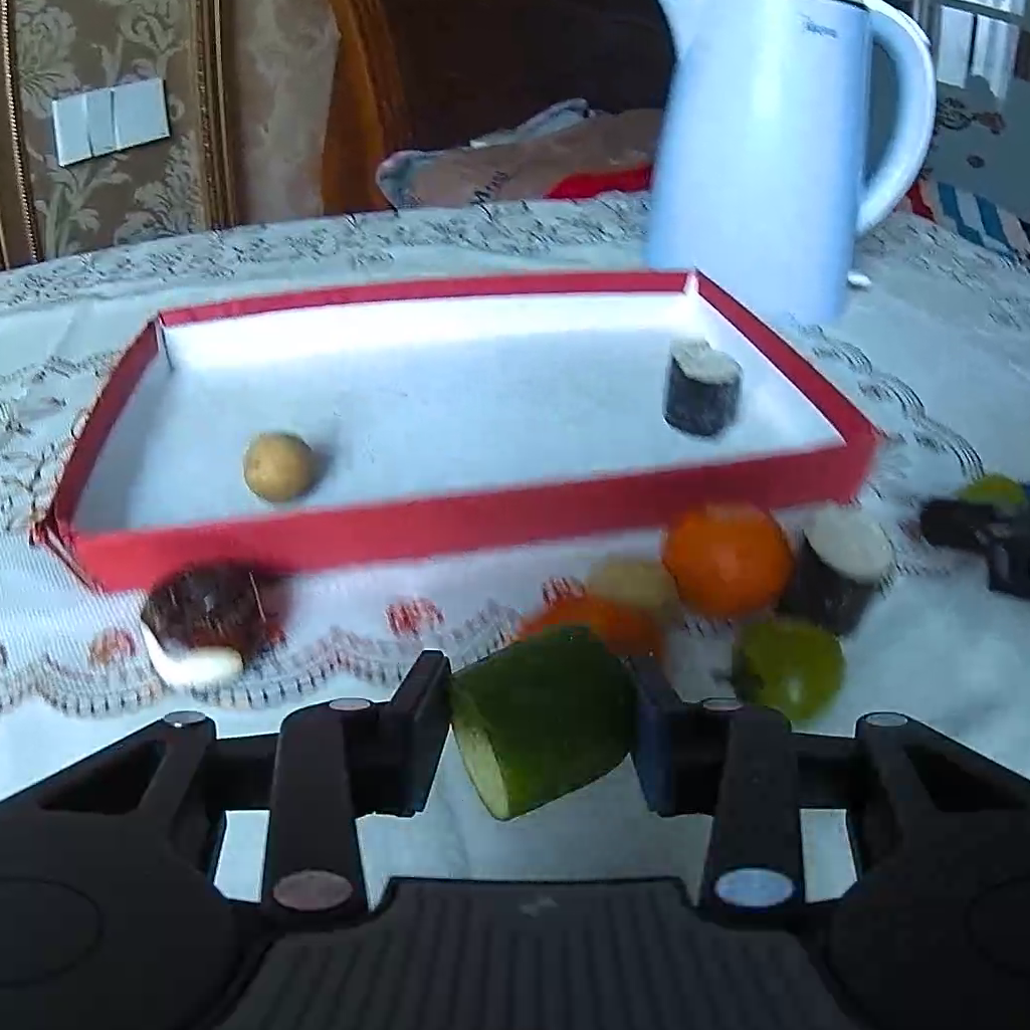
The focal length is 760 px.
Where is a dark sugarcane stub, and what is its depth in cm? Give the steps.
Position in the image: (701, 389)
Endpoints: (665, 383), (741, 393)
Size in the image = √((741 - 665)² + (393 - 383)²) = 77 px
True size ≈ 3.5 cm
Depth = focal length · true size / size in the image = 760 · 3.5 / 77 = 34.5 cm
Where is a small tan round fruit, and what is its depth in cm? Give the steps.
Position in the image: (279, 467)
Endpoints: (249, 445), (311, 490)
Size in the image = √((311 - 249)² + (490 - 445)²) = 77 px
True size ≈ 3.0 cm
Depth = focal length · true size / size in the image = 760 · 3.0 / 77 = 29.6 cm
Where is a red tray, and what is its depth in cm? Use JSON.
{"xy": [443, 525], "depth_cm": 25.7}
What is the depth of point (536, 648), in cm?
14.2
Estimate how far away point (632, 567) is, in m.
0.238
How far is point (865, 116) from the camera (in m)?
0.431
